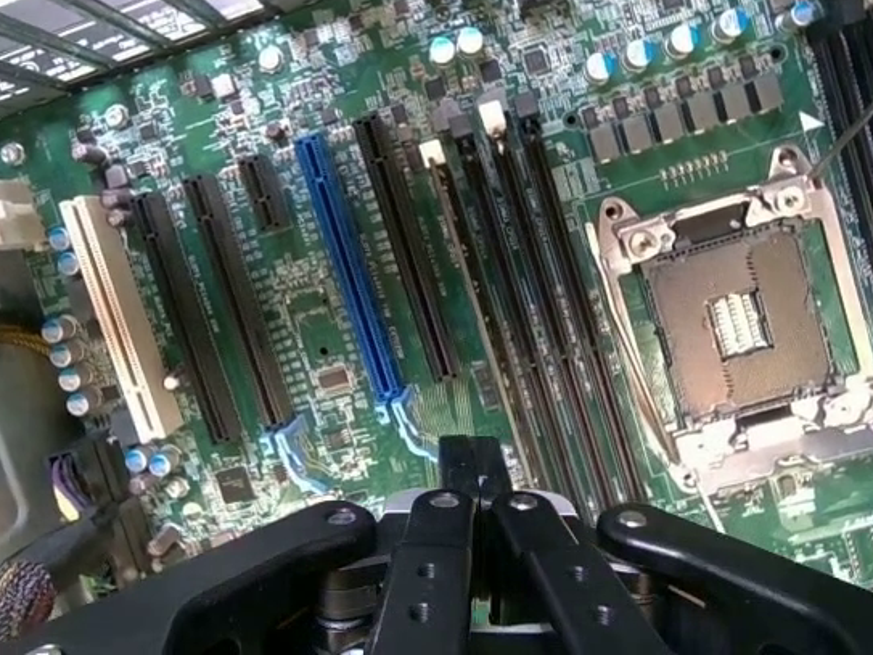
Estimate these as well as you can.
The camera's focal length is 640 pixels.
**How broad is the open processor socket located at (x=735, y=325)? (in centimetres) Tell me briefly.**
7.7 cm wide.

